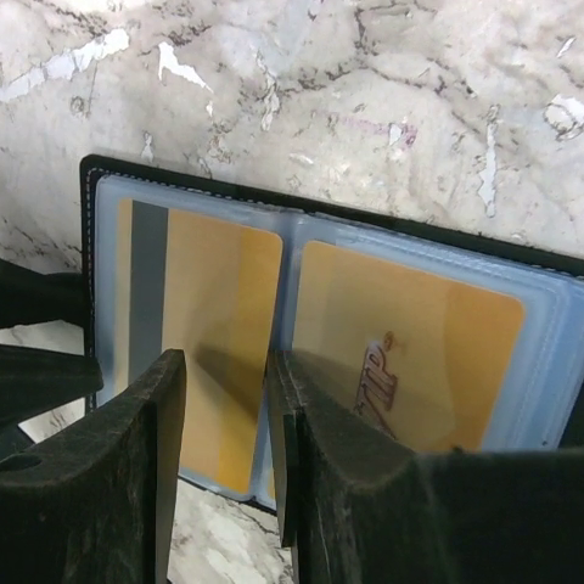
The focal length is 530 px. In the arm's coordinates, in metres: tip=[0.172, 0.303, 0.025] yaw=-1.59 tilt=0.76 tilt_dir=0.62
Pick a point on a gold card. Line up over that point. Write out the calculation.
Gold card: at (408, 333)
Spot straight below the gripper: (239, 352)
Offset right in the picture ≈ 0.048 m
Offset up in the picture ≈ 0.014 m
Picture right, in the arm's axes = (cos(yaw), sin(yaw)) = (cos(-1.59), sin(-1.59)) = (-0.019, -1.000)
Picture up, in the arm's axes = (-sin(yaw), cos(yaw)) = (1.000, -0.019)
Move = offset right × picture right + offset up × picture up = 0.048 × (-0.019, -1.000) + 0.014 × (1.000, -0.019) = (0.013, -0.048) m
New position = tip + move = (0.172, 0.303) + (0.013, -0.048) = (0.185, 0.255) m
Distance to move = √(0.013² + (-0.048)²) = 0.050 m
Lined up already (within 0.02 m)? 0.050 ≥ 0.02, so no
